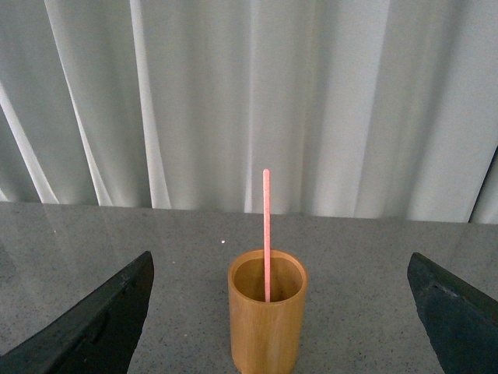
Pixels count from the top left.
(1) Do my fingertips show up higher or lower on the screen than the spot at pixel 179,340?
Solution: Higher
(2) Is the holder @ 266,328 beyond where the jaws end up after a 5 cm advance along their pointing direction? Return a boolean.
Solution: True
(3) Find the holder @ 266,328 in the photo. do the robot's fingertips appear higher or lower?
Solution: Higher
